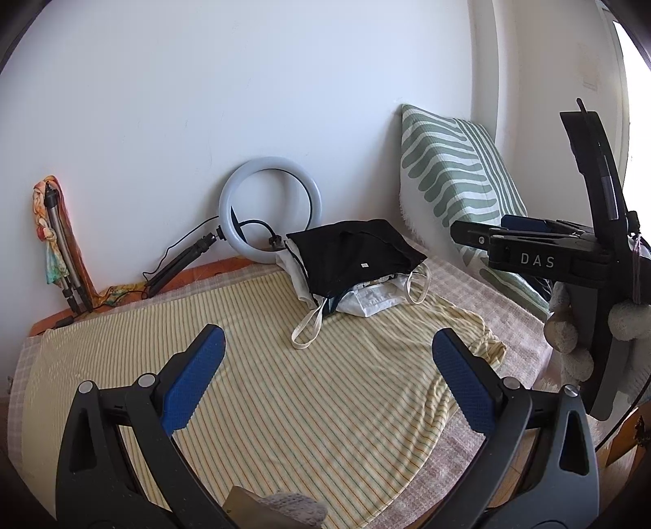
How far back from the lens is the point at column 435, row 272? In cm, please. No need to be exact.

Depth: 55 centimetres.

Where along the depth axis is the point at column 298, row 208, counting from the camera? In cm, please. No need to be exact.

65 centimetres from the camera.

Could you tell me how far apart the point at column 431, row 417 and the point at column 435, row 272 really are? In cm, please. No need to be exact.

I get 36 centimetres.

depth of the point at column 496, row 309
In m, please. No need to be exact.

0.43 metres.

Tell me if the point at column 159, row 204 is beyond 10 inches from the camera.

Yep

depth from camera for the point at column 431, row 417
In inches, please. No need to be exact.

Depth: 10 inches.

